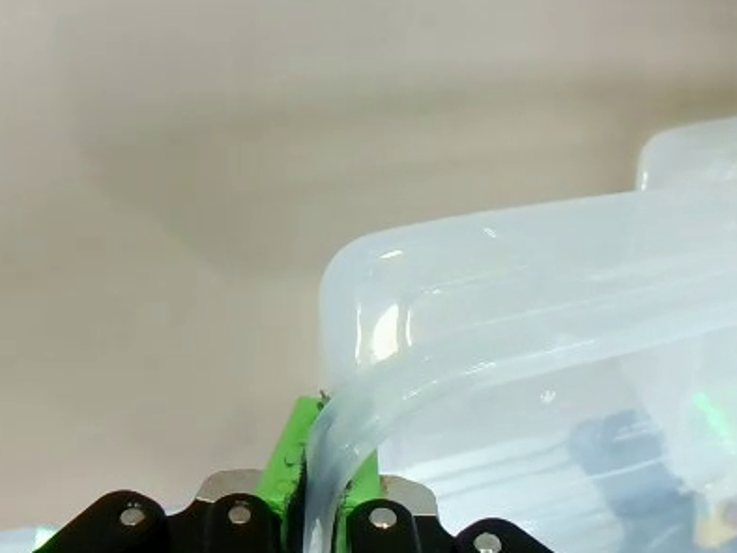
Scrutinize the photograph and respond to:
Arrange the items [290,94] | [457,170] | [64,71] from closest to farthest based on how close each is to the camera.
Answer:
[64,71]
[290,94]
[457,170]

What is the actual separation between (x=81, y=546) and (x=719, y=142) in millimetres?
413

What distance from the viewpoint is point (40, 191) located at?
0.984ft

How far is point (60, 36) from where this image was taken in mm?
272

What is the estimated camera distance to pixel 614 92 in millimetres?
354

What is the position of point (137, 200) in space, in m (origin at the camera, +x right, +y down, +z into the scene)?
(-0.112, -0.037, 0.315)

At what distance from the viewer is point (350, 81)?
0.317 m

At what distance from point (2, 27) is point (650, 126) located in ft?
1.142

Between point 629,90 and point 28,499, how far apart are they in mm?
441

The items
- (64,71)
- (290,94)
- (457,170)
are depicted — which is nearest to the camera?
(64,71)

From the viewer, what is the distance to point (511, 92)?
1.115 ft

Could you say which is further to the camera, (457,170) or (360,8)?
(457,170)

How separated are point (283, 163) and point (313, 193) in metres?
0.022

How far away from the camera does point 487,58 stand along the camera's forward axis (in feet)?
1.076

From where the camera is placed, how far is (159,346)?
35.4cm

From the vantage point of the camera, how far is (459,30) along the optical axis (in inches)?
12.54

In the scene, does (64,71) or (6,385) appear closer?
(64,71)

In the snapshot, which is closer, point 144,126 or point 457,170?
point 144,126

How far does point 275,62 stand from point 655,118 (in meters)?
0.222

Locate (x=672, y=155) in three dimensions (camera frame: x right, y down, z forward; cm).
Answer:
(18.5, -7.1, 37.8)

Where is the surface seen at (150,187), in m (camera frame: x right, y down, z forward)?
(-0.105, -0.043, 0.315)

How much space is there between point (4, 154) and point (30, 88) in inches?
1.38

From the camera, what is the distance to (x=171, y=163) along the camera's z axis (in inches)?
12.28
